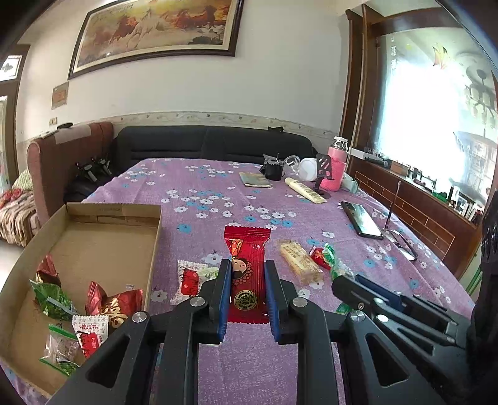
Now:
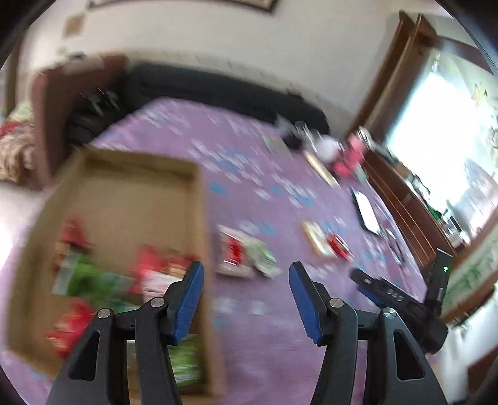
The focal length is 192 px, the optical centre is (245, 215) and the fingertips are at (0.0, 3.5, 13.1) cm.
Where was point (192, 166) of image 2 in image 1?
[154, 209]
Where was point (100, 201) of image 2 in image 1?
[76, 247]
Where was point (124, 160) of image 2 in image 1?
[96, 211]
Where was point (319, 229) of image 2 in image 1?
[298, 246]
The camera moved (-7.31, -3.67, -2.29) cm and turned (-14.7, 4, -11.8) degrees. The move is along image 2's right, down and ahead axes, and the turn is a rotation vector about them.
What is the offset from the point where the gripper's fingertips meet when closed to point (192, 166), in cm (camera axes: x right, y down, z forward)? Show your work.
In image 1: (154, 209)
Lens distortion: too large to triangulate
Depth by eye ≈ 28.4 cm
Right of the camera ≈ -8.3 cm
Down from the camera ≈ -7.6 cm
Offset = (right, down, depth) - fingertips = (-8.3, -7.6, 28.4) - (0.0, 3.5, 13.1) = (-8.3, -11.1, 15.3) cm
Between the fingers? no
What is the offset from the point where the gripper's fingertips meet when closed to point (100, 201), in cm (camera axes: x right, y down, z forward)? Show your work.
In image 1: (76, 247)
Lens distortion: too large to triangulate
Depth by eye ≈ 20.4 cm
Right of the camera ≈ -19.7 cm
Down from the camera ≈ -1.8 cm
Offset = (right, down, depth) - fingertips = (-19.7, -1.8, 20.4) - (0.0, 3.5, 13.1) = (-19.7, -5.3, 7.3) cm
Between the fingers? no
